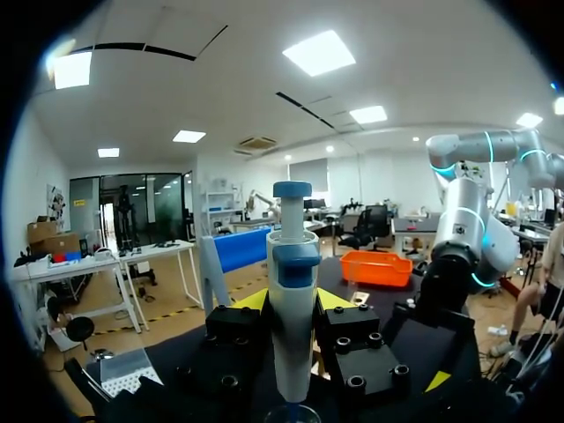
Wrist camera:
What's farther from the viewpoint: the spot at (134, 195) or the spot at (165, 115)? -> It's the spot at (134, 195).
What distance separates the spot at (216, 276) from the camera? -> I'd say 0.30 meters.
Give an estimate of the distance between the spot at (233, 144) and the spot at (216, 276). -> It comes to 4.53 meters.
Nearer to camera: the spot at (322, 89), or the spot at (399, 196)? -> The closer one is the spot at (322, 89).
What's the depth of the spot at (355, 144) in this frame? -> Close to 4.40 meters.
